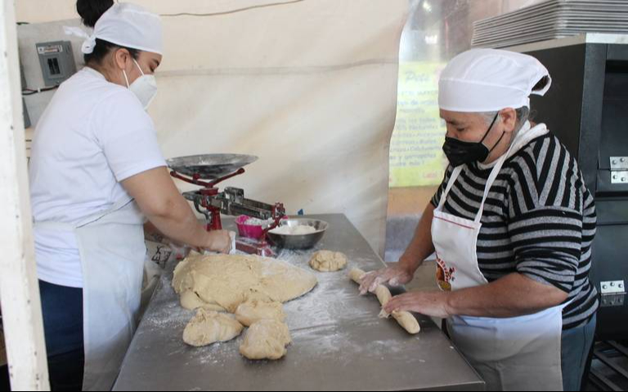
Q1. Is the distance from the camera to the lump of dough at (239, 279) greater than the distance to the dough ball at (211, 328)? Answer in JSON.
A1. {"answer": true}

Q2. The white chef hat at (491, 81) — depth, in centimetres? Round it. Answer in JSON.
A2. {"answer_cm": 143}

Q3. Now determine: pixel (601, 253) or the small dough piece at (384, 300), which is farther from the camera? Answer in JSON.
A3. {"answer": "pixel (601, 253)"}

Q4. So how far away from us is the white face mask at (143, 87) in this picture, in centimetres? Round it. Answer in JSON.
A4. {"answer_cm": 162}

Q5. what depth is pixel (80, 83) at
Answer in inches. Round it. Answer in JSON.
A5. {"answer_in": 58}

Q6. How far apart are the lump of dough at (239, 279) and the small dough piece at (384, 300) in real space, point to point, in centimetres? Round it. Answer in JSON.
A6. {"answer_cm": 36}

